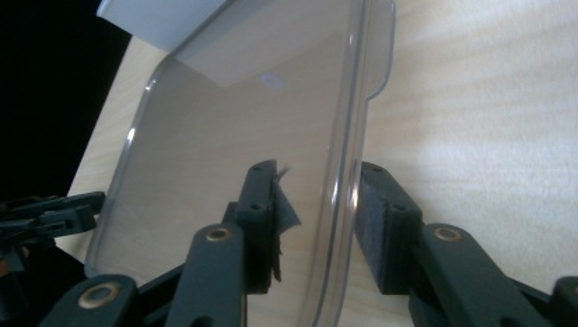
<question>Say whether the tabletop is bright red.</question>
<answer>No, the tabletop is a pale wood colour.</answer>
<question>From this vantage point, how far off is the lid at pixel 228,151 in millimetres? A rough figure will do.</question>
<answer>Around 218 mm.</answer>
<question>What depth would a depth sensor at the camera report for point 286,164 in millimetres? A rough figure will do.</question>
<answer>Roughly 169 mm.</answer>
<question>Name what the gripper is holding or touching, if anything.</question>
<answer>the edge of a clear plastic lid</answer>
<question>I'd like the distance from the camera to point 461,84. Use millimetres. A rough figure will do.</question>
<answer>The camera is 112 mm from point 461,84.</answer>
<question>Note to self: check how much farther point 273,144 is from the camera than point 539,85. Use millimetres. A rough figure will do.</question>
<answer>About 89 mm.</answer>
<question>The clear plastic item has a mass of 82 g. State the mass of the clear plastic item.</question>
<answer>The clear plastic item has a mass of 82 g.</answer>
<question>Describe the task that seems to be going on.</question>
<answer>moving a clear plastic lid</answer>
